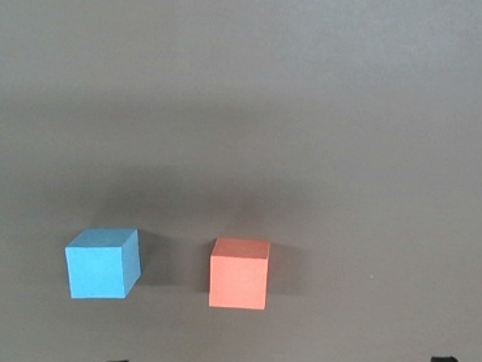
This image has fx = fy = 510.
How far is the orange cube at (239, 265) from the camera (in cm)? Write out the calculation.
Real size ≈ 7.7 cm
Opposite edges: (236, 307), (241, 239)
Size in pixels = √((241 − 236)² + (307 − 239)²) = 68 px
Depth = focal length × real size / size in pixels = 510 × 7.7 / 68 = 57.8 cm
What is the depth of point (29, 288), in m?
0.60
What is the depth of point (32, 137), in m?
0.56
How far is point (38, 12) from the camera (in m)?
0.53
